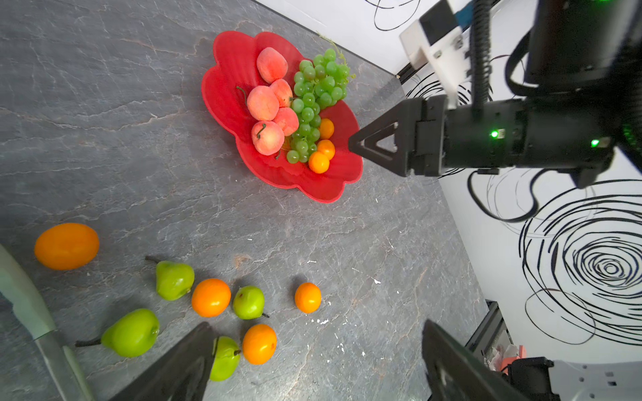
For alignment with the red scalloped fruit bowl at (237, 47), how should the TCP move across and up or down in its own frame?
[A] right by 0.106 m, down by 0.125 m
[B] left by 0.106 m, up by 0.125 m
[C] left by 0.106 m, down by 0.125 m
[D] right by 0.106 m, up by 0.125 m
[B]
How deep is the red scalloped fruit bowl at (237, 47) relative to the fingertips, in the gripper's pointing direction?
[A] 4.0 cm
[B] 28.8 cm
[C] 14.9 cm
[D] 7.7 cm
[B]
